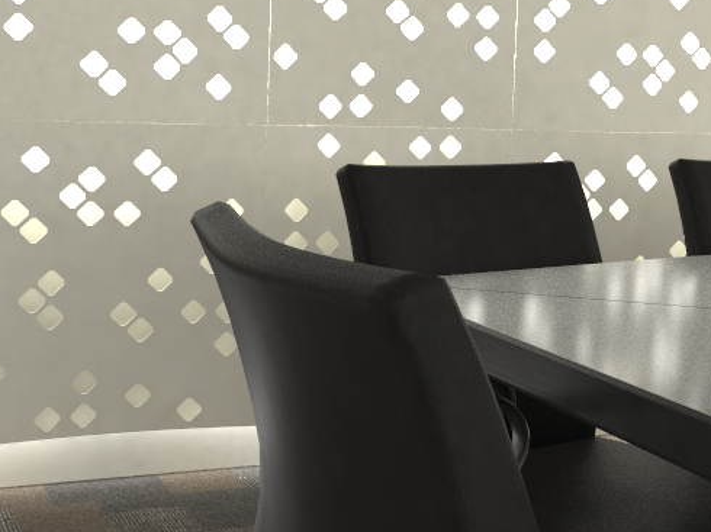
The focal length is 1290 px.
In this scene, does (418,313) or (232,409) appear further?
(232,409)

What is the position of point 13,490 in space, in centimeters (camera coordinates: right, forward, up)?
(-70, 266, -46)

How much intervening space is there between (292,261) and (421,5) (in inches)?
82.1

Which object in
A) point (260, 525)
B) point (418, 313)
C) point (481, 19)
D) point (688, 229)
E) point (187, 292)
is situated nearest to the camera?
point (418, 313)

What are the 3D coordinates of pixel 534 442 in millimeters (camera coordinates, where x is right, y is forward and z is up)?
(244, 1781, -240)

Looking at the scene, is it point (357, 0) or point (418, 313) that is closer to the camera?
point (418, 313)

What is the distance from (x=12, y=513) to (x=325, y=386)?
186 cm

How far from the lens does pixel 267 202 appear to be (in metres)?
2.75

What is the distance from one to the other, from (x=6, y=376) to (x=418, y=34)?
1.14 meters

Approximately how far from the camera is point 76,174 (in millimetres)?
2564

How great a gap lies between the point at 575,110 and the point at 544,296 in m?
1.80

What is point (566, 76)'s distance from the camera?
2.98 m

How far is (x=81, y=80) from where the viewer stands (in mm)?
2539

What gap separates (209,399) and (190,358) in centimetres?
10

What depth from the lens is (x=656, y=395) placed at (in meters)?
0.88

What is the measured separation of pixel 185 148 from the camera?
264 cm

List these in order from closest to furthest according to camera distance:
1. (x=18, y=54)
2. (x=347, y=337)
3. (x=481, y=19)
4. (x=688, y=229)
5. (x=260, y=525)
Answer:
(x=347, y=337), (x=260, y=525), (x=688, y=229), (x=18, y=54), (x=481, y=19)

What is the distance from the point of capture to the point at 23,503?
258cm

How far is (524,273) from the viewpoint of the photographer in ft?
4.66

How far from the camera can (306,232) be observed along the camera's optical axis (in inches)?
110

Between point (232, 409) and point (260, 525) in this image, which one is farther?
point (232, 409)

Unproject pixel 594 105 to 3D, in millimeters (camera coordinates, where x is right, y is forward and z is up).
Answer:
(561, 3009, 379)

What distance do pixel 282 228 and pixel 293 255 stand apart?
1.94 m
